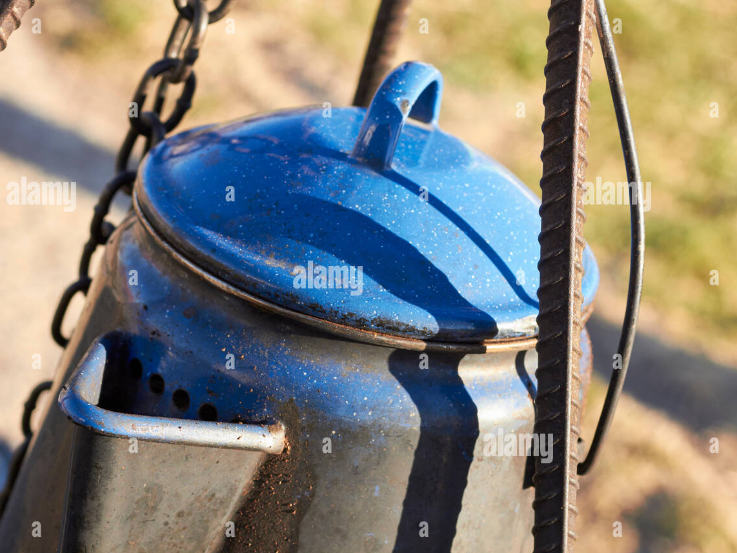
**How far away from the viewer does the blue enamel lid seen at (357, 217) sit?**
0.410 meters.

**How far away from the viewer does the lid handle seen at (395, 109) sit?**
0.423 meters.

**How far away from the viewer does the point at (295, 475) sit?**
0.400 meters.

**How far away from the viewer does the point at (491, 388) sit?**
0.412 meters.

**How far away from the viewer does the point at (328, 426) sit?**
0.397 meters.

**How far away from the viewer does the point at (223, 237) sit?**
0.403 meters.

